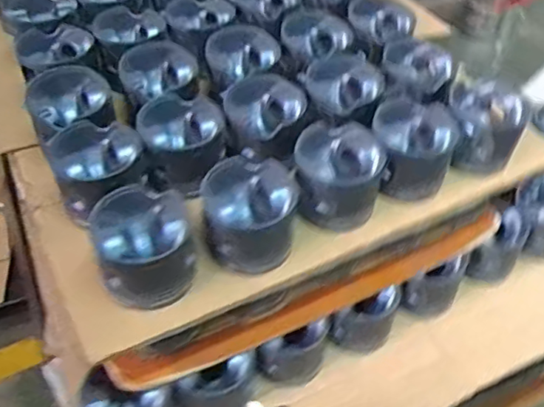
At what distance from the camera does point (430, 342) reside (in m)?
0.696

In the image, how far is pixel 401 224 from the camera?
62.4 cm

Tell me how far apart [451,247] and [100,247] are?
42.4 cm

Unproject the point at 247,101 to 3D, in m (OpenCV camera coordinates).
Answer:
(-0.028, -0.114, 0.658)

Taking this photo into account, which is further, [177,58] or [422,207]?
[177,58]

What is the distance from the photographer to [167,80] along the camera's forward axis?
72.2cm

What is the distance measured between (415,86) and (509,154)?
0.441 ft

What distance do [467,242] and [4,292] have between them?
1.357m

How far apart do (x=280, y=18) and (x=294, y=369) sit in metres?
0.433

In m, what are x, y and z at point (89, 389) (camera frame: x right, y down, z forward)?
(-0.183, 0.186, 0.588)

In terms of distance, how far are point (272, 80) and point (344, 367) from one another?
342 millimetres

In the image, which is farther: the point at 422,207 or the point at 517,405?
the point at 517,405

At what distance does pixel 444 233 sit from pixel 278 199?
27.1 centimetres

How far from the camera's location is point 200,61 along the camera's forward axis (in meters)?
0.701

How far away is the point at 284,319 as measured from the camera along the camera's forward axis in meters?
0.641

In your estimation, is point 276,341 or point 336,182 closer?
point 336,182

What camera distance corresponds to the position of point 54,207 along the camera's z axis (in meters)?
0.599

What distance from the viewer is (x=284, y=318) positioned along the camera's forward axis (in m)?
0.640

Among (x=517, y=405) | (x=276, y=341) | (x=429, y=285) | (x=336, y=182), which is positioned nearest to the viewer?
(x=336, y=182)

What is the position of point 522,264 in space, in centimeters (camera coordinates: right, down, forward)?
(34.0, 8.2, 79.2)

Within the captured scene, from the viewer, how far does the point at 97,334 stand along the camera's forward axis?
0.668m

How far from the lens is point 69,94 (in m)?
0.653

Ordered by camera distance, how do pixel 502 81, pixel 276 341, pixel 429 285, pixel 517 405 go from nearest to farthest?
1. pixel 276 341
2. pixel 429 285
3. pixel 517 405
4. pixel 502 81
